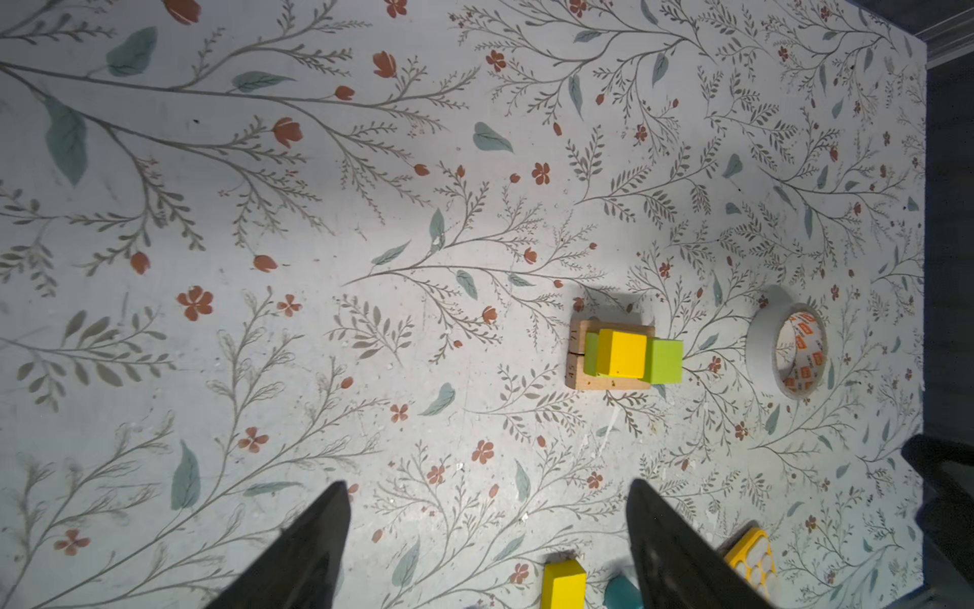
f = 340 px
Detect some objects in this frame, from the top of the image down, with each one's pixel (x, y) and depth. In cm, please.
wooden block: [579, 328]; 26.4 cm
green block: [591, 349]; 25.5 cm
white tape roll: [786, 353]; 37.3 cm
yellow block: [620, 354]; 23.8 cm
green block: [664, 360]; 25.1 cm
wooden block: [576, 378]; 26.2 cm
yellow plastic grid: [736, 557]; 32.9 cm

